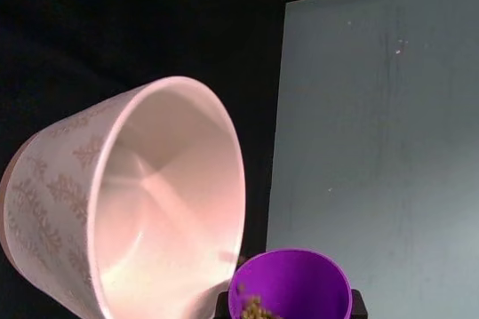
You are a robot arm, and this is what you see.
Q: Determine whether the bowl at (160, 211) is wider than 0.088 metres.
A: yes
